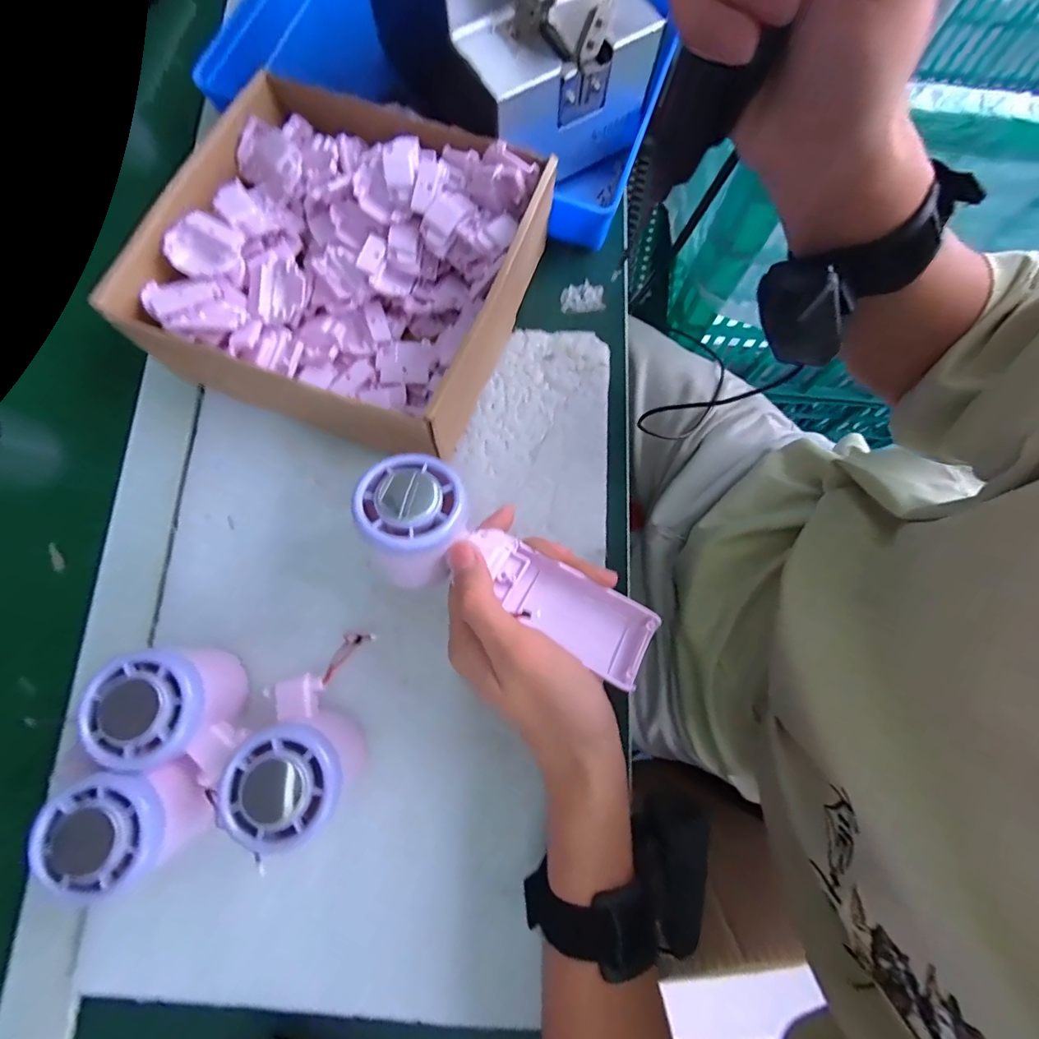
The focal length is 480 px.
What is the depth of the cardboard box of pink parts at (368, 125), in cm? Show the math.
Edge pixels: (151, 206), (510, 339)
Physical size ≈ 24.8 cm
Apparent size = √((510 − 151)² + (339 − 206)²) = 383 px
Distance = focal length × physical size / apparent size = 480 × 24.8 / 383 = 31.1 cm
